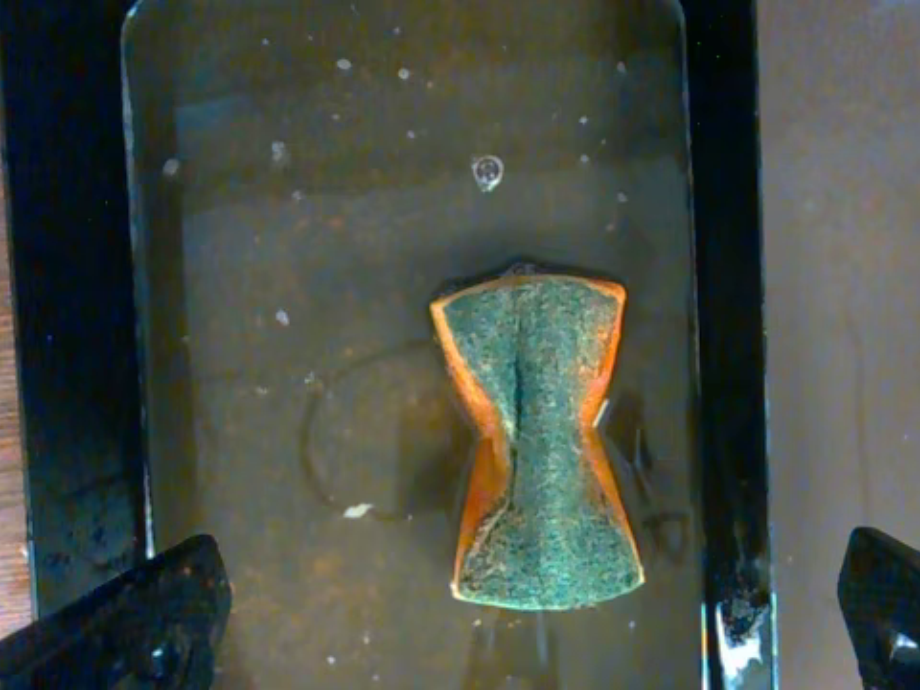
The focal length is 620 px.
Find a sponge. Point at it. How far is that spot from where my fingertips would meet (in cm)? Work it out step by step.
Where the fingertips would meet: pixel (532, 566), depth ≈ 9.5 cm
Sponge: pixel (526, 326), depth ≈ 16.7 cm
Ahead = object depth − fingertip depth = 16.7 − 9.5 = 7.2 cm
Right of the fingertips ≈ -0.3 cm
Down from the fingertips ≈ -3.9 cm
Distance = √(ahead² + right² + down²) = √(7.2² + (-0.3)² + (-3.9)²) = 8.2 cm
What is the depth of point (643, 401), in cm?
19.6
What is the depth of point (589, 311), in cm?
16.9
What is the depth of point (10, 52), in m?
0.153
